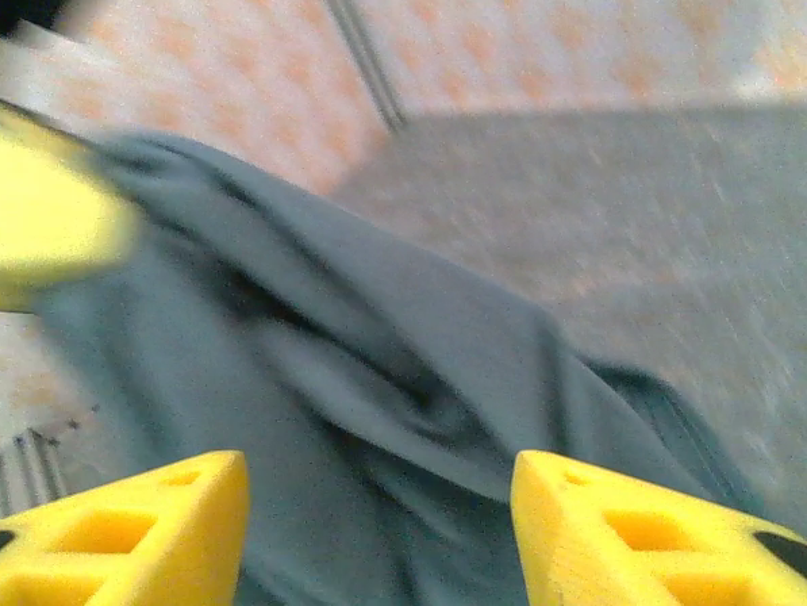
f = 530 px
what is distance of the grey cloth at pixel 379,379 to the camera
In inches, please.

5.5 inches

